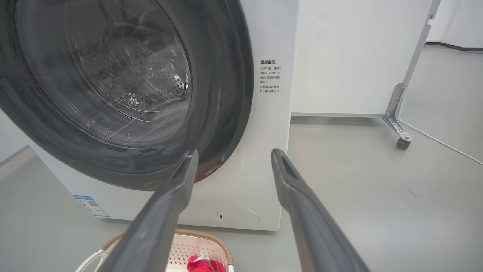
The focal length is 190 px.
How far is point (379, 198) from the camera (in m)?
0.599
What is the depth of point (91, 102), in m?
0.372
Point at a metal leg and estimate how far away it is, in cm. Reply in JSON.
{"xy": [394, 109], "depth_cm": 86.0}
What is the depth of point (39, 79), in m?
0.324
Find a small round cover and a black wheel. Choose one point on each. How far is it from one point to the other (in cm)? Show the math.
Small round cover: at (237, 217), depth ~ 49.3 cm
Black wheel: at (403, 143), depth ~ 77.0 cm
Offset across the image ~ 72.8 cm
Depth offset = 77.0 - 49.3 = 27.7 cm
Distance = sqrt(offset across the image**2 + depth offset**2) = sqrt(72.8**2 + 27.7**2) = 77.9 cm
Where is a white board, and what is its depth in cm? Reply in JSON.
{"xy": [351, 56], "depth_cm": 75.4}
